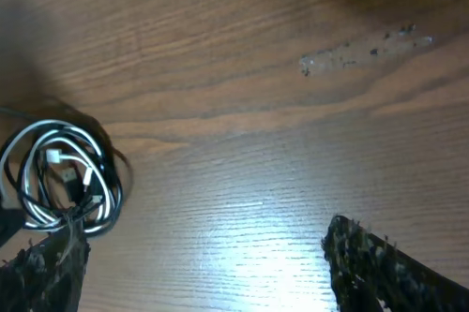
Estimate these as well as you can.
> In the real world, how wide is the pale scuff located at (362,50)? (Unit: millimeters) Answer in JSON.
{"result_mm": 19}
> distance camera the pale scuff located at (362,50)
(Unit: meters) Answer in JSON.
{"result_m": 0.208}
